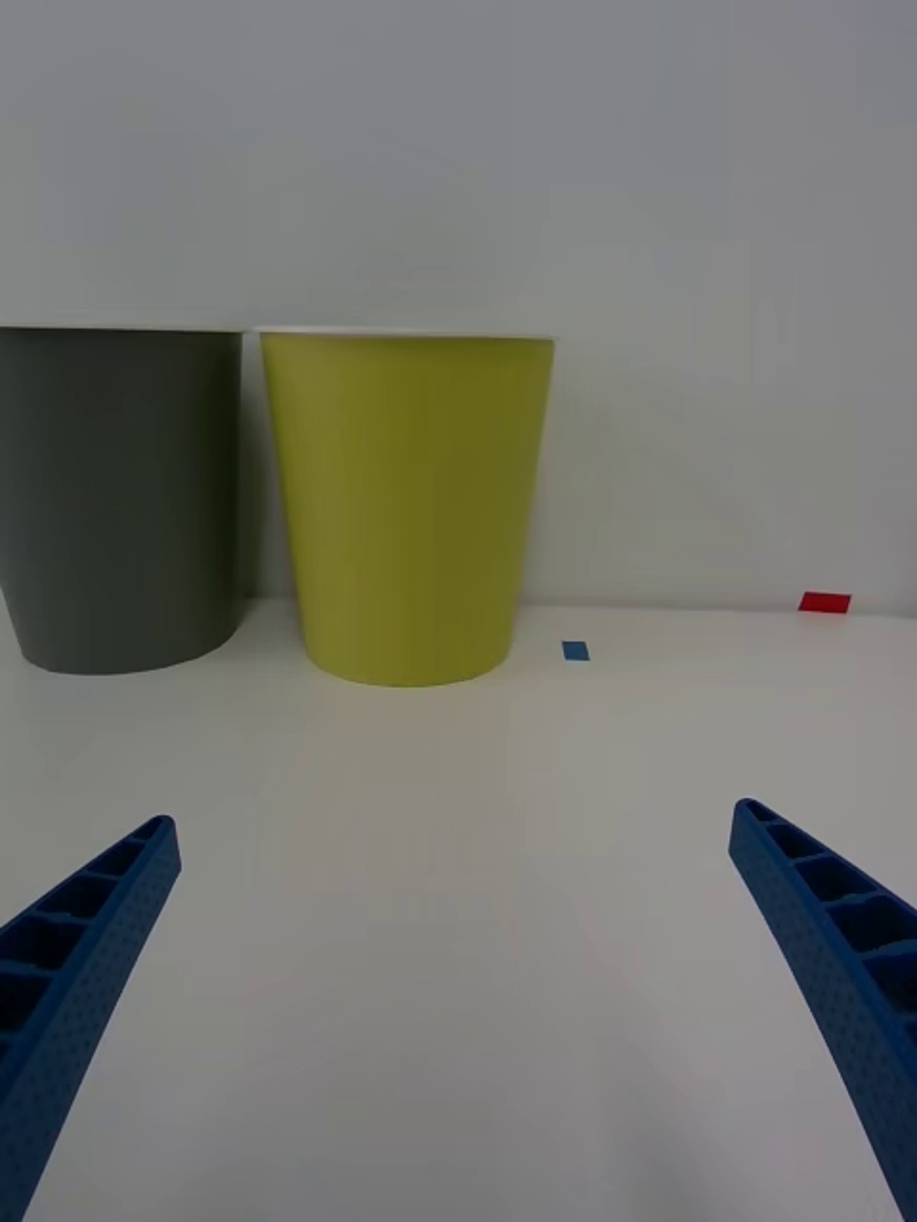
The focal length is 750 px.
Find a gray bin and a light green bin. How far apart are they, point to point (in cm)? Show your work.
Gray bin: pixel (117, 497), depth ≈ 47.2 cm
Light green bin: pixel (407, 508), depth ≈ 45.9 cm
Gap across the image ≈ 18.5 cm
Depth gap = 47.2 − 45.9 = 1.3 cm
Straight-line distance = √(gap across the image² + depth gap²) = √(18.5² + 1.3²) = 18.5 cm
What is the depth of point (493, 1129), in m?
0.226
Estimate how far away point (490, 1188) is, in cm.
21.0
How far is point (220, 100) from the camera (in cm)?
53.6
